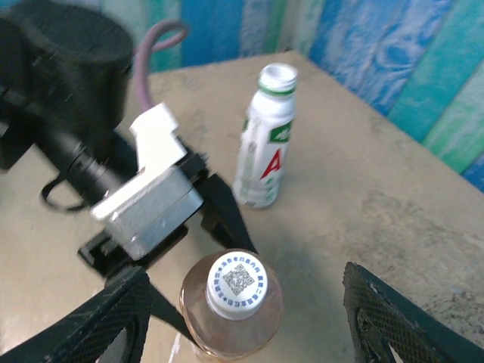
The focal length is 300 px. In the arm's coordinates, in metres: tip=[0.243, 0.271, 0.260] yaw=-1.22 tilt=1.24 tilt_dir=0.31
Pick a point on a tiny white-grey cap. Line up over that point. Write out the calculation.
Tiny white-grey cap: at (236, 282)
Going straight down, the gripper lands at: (229, 339)
Error right in the image ~ 0.001 m
Error up in the image ~ 0.019 m
Image right, in the arm's axes = (cos(yaw), sin(yaw)) = (cos(-1.22), sin(-1.22)) = (0.344, -0.939)
Image up, in the arm's axes = (-sin(yaw), cos(yaw)) = (0.939, 0.344)
Move = error right * image right + error up * image up = 0.001 * (0.344, -0.939) + 0.019 * (0.939, 0.344) = (0.018, 0.006) m
Goal = tip + move = (0.243, 0.271) + (0.018, 0.006) = (0.261, 0.277) m
Distance to move = sqrt(0.018**2 + 0.006**2) = 0.019 m
Lined up to begin with (within 0.02 m)? 0.019 < 0.02, so yes
